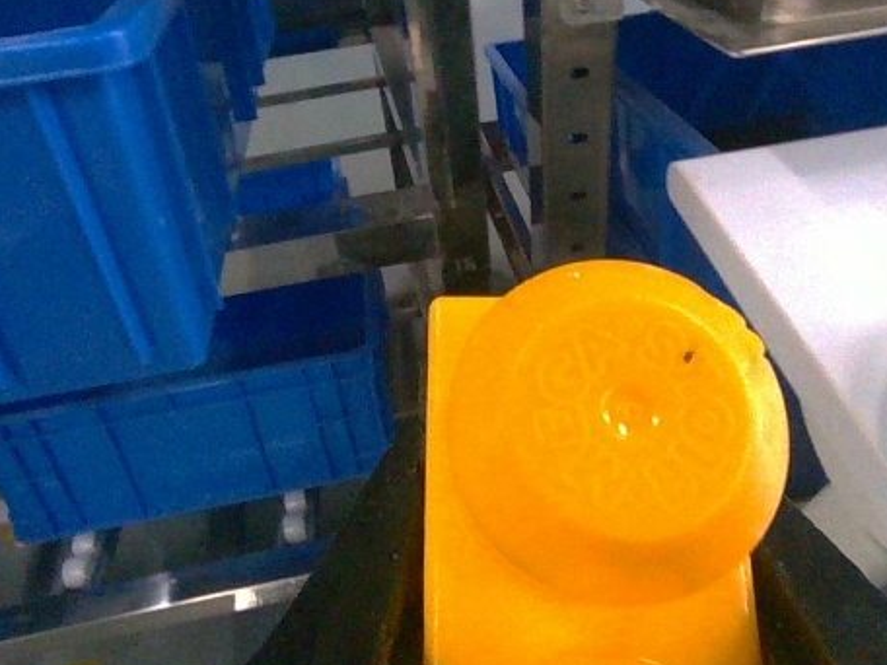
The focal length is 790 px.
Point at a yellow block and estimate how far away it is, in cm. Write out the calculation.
Pixel: (609, 438)
Opposite edges: (426, 490), (780, 490)
Span in pixels = 780 - 426 = 354 px
Actual span ~ 3.2 cm
Depth = focal length * actual span / span in pixels = 790 * 3.2 / 354 = 7.1 cm
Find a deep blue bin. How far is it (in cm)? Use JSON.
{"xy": [47, 84], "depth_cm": 29.0}
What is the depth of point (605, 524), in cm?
6.3
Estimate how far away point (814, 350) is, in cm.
32.5
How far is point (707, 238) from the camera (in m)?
0.420
